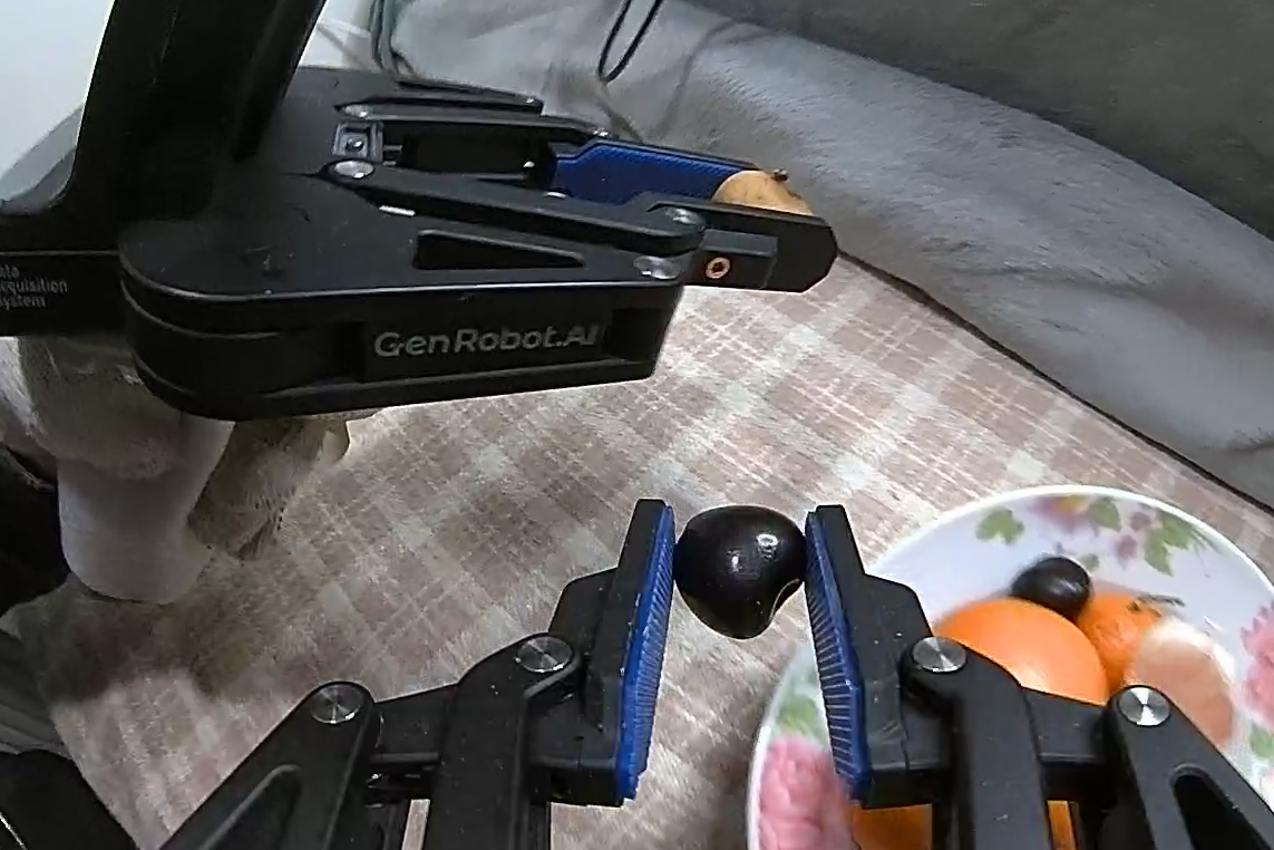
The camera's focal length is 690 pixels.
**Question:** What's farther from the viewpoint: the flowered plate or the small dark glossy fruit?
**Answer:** the flowered plate

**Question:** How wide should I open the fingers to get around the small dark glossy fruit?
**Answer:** 23 millimetres

